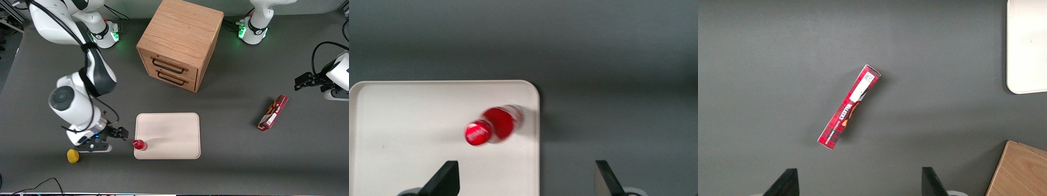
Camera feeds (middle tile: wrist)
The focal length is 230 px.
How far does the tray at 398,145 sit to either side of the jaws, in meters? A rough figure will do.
Something like 0.26 m to the left.

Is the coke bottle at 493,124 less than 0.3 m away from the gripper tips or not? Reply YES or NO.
YES

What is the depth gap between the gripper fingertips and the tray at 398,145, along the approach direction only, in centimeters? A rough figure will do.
28 cm along the approach axis.

